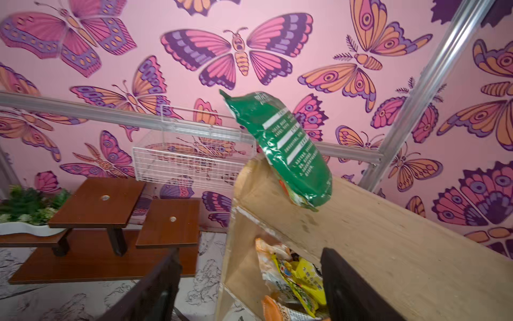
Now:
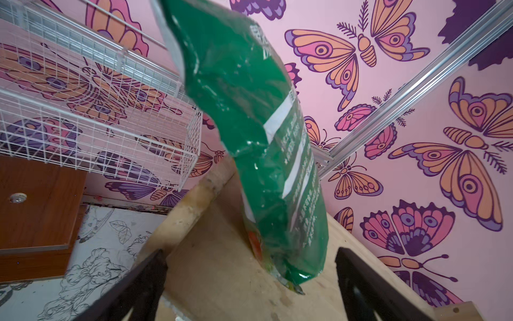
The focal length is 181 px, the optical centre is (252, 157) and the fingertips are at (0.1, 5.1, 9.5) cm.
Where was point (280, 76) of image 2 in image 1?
[269, 109]
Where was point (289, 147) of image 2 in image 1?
[278, 131]
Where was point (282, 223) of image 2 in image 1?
[280, 163]
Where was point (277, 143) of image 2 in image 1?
[270, 129]
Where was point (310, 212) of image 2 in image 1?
[305, 162]
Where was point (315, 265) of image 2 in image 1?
[316, 191]
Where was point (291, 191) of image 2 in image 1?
[283, 147]
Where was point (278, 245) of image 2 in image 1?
[284, 174]
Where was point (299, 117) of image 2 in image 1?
[290, 120]
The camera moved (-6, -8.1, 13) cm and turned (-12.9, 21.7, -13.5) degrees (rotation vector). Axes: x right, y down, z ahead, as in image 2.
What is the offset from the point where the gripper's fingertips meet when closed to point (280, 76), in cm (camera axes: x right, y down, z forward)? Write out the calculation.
Match in image 1: (269, 109)
Lens distortion: small
Corrected for the turn = (269, 109) rotated by (12.9, -21.7, 13.5) degrees = (215, 57)
Disparity in x = 215 - 280 = -65 px
Pixels from centre = 215 - 252 = -37 px
Depth = (focal length * move right - pixels from centre * move ahead) / disparity = (181 * (-6) - (-37) * 13) / (-65) = (-1086 - (-481)) / (-65) = -605 / (-65) = 9.3 cm
Right of the camera: about 1.5 cm
Down from the camera: about -3.9 cm
Offset = (right, down, depth) - fingertips = (1.5, -3.9, 9.3) - (0.1, 5.1, 9.5) = (1.4, -9.0, -0.2) cm
Between the fingers? no
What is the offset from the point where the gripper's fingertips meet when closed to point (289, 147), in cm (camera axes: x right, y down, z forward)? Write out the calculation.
Match in image 1: (278, 131)
Lens distortion: small
Corrected for the turn = (278, 131) rotated by (12.9, -21.7, 13.5) degrees = (219, 86)
Disparity in x = 219 - 289 = -70 px
Pixels from centre = 219 - 252 = -33 px
Depth = (focal length * move right - pixels from centre * move ahead) / disparity = (181 * (-6) - (-33) * 13) / (-70) = (-1086 - (-429)) / (-70) = -657 / (-70) = 9.4 cm
Right of the camera = (x - centre x) * depth / focal length = (289 - 252) * 9.4 / 181 = 1.9 cm
Down from the camera = (y - centre y) * depth / focal length = (147 - 157) * 9.4 / 181 = -0.5 cm
Offset = (right, down, depth) - fingertips = (1.9, -0.5, 9.4) - (0.1, 5.1, 9.5) = (1.8, -5.6, -0.1) cm
Between the fingers? no
